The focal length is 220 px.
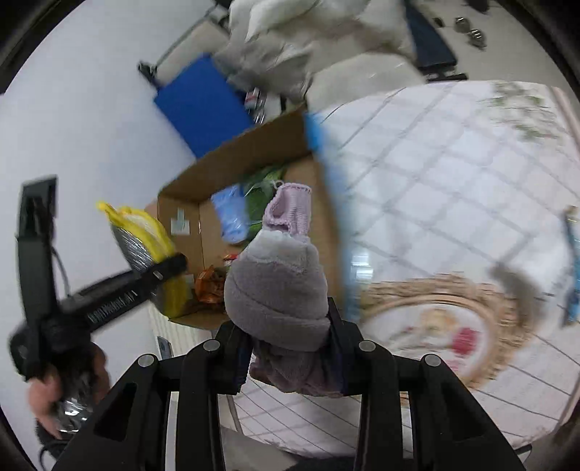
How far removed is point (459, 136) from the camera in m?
0.218

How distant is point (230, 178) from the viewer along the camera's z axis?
383 millimetres

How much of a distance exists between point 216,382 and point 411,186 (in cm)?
30.3

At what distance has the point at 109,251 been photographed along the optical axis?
1.788 feet

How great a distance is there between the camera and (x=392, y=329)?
27.3 centimetres

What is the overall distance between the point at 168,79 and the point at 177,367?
3.528 ft

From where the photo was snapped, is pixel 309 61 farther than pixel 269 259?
Yes

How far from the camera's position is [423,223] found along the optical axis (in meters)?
0.254

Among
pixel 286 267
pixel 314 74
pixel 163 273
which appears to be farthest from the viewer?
pixel 314 74

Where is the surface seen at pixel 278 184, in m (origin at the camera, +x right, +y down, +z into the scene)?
(-0.016, -0.095, 0.337)

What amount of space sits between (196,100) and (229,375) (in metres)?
0.938

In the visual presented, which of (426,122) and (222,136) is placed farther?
(222,136)

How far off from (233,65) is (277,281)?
0.966 meters

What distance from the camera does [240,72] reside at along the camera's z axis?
703mm

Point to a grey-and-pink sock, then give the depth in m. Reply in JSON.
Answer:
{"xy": [279, 286], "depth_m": 0.079}

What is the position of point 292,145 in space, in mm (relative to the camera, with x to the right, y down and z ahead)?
(5, -146, 302)

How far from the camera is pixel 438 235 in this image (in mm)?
244

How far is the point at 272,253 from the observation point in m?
0.079
